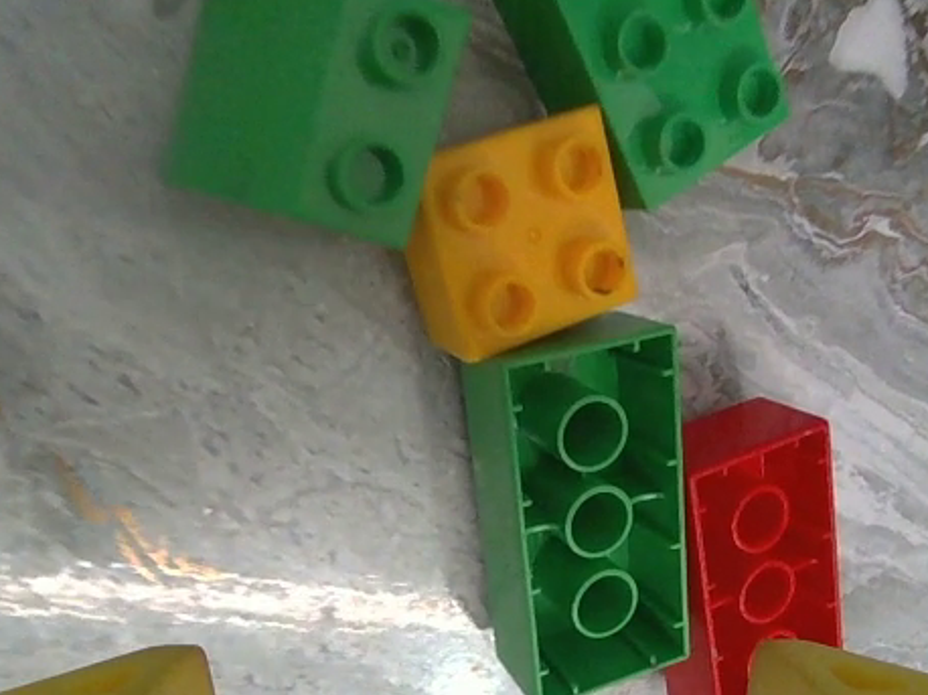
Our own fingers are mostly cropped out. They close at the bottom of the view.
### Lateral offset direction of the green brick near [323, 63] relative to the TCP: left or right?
Left

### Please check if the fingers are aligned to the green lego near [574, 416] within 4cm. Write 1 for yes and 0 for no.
1

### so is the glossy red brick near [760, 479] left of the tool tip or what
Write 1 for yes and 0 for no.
0

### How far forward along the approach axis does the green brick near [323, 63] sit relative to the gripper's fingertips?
3.5cm

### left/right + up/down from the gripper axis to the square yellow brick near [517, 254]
Right: 0.6cm / up: 3.8cm

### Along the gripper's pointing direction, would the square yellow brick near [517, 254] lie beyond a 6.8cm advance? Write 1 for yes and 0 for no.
0

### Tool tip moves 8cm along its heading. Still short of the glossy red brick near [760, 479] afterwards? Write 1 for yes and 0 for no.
0

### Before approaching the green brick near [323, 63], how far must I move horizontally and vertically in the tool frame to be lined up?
Left: 1.9cm / up: 6.6cm

